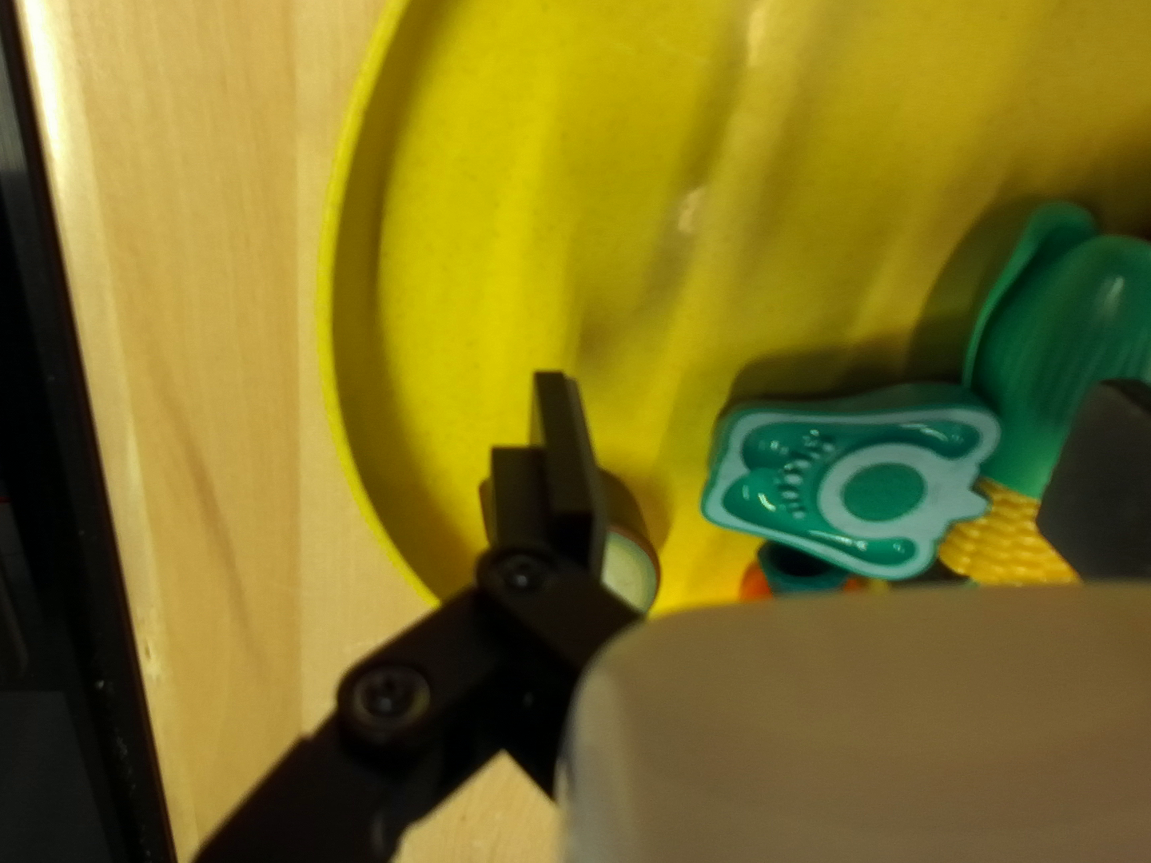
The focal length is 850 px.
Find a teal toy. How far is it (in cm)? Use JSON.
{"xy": [881, 489], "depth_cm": 18.3}
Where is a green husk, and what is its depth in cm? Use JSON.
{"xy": [1089, 327], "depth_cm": 15.9}
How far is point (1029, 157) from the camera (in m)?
0.165
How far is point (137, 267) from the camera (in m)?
0.162
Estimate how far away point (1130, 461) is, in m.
0.129
